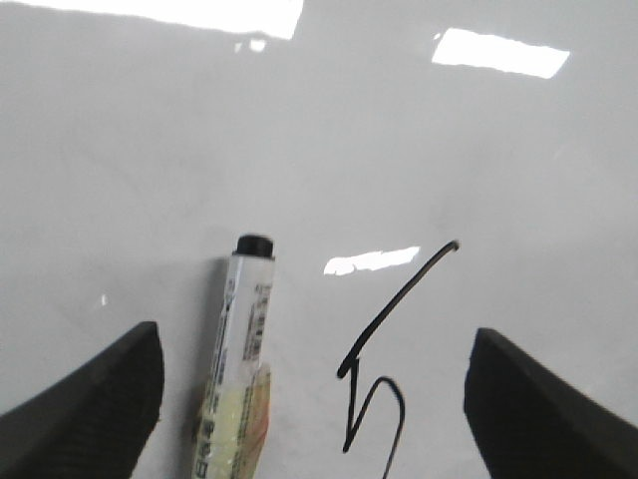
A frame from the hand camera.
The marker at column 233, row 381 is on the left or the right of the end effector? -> Hmm, left.
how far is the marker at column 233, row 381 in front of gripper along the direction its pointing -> About 4.6 centimetres along the axis.
